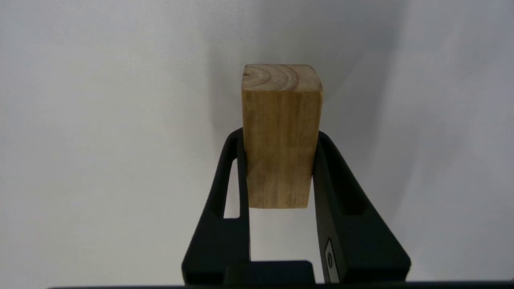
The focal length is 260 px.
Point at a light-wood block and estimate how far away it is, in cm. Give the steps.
Pixel: (280, 137)
Edges: (243, 136), (317, 136)
Size in pixels = 317 - 243 = 74 px
Real size ≈ 2.9 cm
Distance = focal length * real size / size in pixels = 260 * 2.9 / 74 = 10.2 cm
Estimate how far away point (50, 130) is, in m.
0.150
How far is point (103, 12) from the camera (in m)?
0.116
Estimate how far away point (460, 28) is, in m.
0.111
